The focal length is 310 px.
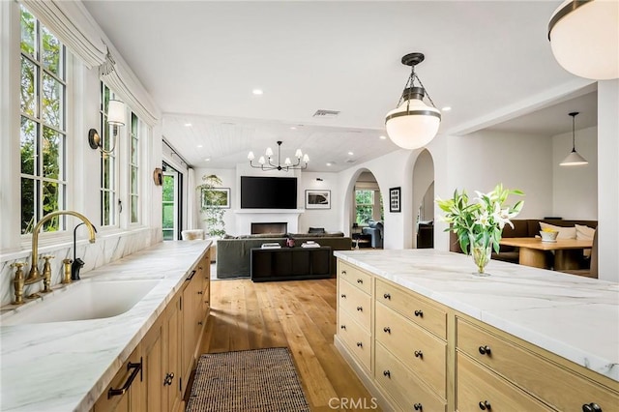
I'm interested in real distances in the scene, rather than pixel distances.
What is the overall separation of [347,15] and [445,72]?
1397 millimetres

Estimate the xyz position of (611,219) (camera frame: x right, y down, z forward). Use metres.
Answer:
(2.80, 0.12, 2.90)

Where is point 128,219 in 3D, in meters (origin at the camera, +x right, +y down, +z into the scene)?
(-1.69, 0.12, 2.92)

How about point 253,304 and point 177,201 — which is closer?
point 253,304

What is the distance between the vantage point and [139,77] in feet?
10.1

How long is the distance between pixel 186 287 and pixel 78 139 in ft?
3.89

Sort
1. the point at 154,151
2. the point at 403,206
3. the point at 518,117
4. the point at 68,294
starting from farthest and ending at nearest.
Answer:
the point at 403,206 → the point at 518,117 → the point at 154,151 → the point at 68,294

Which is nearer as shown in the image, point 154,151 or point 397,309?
point 397,309

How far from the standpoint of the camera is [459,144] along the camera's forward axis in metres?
5.43

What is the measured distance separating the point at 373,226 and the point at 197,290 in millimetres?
8111

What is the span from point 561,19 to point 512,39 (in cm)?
147

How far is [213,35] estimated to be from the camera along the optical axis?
2334 millimetres

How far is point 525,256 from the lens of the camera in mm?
4246

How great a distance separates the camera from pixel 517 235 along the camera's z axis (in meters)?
5.32

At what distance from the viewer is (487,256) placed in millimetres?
1755

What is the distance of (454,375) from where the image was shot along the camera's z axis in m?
1.36

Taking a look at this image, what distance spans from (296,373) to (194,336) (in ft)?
2.91

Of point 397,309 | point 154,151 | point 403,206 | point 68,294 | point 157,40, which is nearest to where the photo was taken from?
point 68,294

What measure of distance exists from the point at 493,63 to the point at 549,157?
14.0 ft

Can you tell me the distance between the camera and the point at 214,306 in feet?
13.5

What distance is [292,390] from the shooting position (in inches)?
86.3

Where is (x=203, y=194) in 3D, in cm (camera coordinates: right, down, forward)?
(-324, -34, 958)

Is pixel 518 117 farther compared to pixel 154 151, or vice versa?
pixel 518 117
